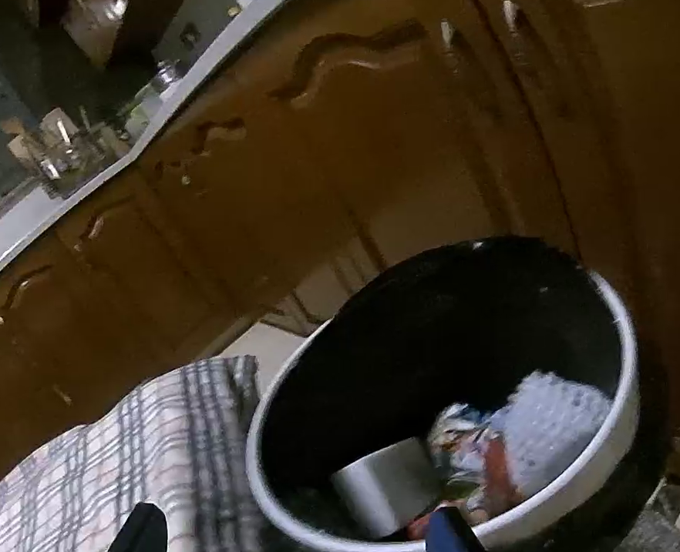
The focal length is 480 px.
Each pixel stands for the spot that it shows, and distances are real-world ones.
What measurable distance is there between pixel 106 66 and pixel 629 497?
234.1 cm

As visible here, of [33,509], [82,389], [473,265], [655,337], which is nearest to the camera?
[473,265]

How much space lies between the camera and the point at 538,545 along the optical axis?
0.138 meters

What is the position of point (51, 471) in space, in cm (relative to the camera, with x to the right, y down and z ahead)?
(-31.3, 19.8, 41.4)

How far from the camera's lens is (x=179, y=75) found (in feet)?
4.927

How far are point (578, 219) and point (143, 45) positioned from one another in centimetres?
214.1

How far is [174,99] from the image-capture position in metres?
0.912

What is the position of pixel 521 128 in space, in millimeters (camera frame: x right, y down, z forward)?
(178, -153, 434)

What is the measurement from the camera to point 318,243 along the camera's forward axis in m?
0.938

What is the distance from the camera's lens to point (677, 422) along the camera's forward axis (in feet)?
1.532

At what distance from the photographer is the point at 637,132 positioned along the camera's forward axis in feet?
1.107

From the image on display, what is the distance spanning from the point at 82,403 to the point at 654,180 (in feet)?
5.413

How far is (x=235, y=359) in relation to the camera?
0.513m

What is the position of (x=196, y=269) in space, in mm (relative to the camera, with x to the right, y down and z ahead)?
(-497, -32, 1627)

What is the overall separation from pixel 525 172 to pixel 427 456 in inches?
12.23

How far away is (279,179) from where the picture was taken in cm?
88.1

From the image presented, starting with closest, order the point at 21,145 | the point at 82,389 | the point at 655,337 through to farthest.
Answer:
the point at 655,337 < the point at 82,389 < the point at 21,145

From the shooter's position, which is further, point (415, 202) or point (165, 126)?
point (165, 126)

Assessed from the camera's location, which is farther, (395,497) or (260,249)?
(260,249)

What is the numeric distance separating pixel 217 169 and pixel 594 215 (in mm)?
827

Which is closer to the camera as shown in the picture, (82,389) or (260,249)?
(260,249)

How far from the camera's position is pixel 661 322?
42.5 cm

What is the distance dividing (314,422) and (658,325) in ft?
1.295
